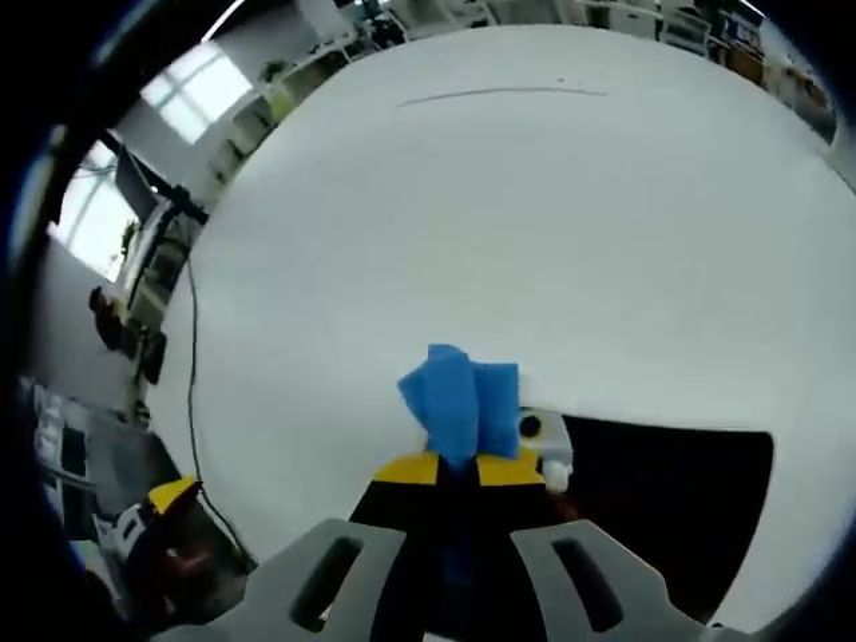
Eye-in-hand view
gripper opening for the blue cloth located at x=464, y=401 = 0.048 metres.
